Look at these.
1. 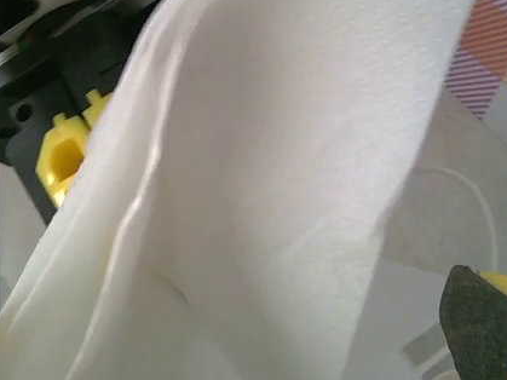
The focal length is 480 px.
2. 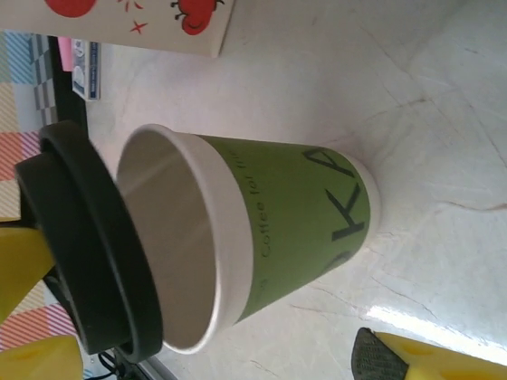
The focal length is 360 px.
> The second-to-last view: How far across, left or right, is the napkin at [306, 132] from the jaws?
Roughly 0.8 in right for the napkin at [306, 132].
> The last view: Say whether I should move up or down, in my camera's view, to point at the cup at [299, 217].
The answer is up.
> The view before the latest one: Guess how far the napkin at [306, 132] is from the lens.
The camera is 4.0 in from the napkin at [306, 132].
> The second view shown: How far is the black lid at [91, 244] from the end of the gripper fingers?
Close to 1.8 in.
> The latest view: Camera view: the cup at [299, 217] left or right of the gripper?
From what I can see, right.
